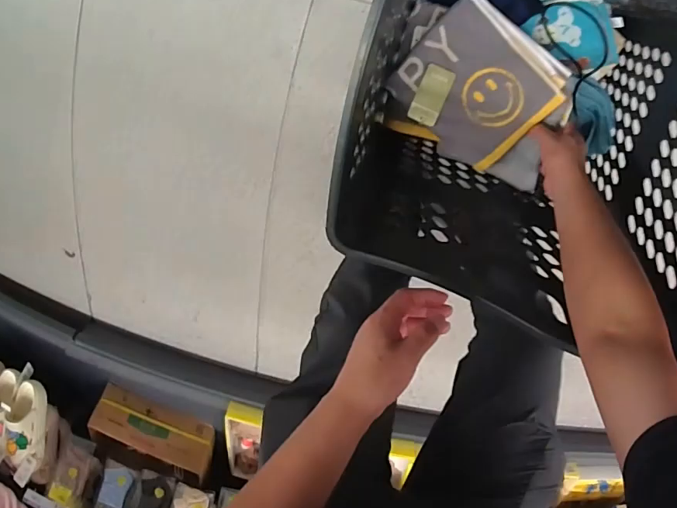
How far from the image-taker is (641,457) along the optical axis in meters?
0.253

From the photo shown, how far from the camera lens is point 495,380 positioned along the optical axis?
57.2 cm

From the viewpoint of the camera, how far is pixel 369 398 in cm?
39.1

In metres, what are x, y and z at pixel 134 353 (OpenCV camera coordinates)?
(-0.771, 0.350, 1.609)

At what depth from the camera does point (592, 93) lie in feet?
2.115

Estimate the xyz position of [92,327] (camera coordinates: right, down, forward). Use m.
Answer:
(-0.949, 0.266, 1.602)

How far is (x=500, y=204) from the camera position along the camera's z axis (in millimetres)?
713

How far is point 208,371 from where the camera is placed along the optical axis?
1.615 m

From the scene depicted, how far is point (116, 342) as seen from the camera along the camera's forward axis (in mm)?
1616

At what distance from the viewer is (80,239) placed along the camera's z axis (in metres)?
1.388

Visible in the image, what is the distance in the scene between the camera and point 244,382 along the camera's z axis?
5.284 feet

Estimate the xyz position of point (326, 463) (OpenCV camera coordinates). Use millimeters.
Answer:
(-20, 172, 375)
